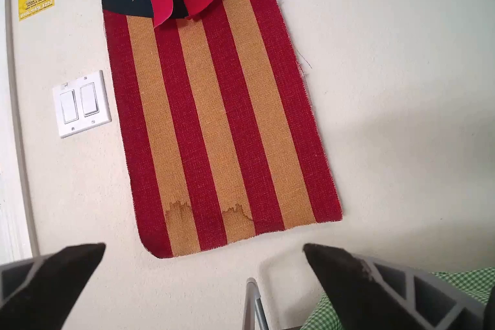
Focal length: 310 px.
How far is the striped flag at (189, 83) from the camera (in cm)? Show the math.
Actual span ~ 33.5 cm
Edges: (117, 105), (294, 53)
Span in pixels = sqrt((294 - 117)**2 + (105 - 53)**2) = 184 px
Depth = focal length * actual span / span in pixels = 310 * 33.5 / 184 = 56.4 cm
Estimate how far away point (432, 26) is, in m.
0.51
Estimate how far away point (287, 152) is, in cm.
53.0
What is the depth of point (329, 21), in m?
0.55
